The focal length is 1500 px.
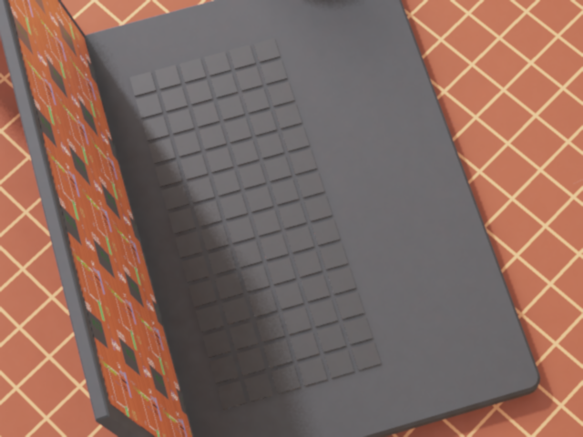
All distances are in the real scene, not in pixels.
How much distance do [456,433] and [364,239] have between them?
0.149 meters

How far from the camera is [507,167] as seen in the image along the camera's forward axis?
3.552ft

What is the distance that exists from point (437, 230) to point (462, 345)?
0.085 meters

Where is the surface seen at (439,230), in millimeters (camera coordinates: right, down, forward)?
(104, 9, 1053)

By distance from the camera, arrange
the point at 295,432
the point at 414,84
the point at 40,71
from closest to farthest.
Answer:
1. the point at 40,71
2. the point at 295,432
3. the point at 414,84

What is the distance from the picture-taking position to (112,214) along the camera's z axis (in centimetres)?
98.5

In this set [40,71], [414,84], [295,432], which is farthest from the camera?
[414,84]

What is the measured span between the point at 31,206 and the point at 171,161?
0.107 metres

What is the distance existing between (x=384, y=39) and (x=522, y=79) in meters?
0.106

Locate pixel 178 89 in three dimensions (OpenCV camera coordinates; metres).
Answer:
(-0.083, -0.095, 1.101)

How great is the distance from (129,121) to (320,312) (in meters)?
0.203

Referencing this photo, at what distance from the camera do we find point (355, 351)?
1.020 m

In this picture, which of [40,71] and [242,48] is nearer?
[40,71]

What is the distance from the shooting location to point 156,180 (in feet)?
3.525

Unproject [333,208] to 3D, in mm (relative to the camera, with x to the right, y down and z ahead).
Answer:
(30, -7, 1062)

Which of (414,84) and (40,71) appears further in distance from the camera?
(414,84)

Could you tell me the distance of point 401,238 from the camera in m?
1.051

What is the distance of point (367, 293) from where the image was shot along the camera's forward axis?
1.037 metres

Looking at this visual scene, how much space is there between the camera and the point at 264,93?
109.7 cm

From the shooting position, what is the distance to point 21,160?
1.097 m

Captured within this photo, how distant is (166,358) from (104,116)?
0.637 feet

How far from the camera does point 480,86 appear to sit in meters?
1.109

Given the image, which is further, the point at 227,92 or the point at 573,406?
the point at 227,92
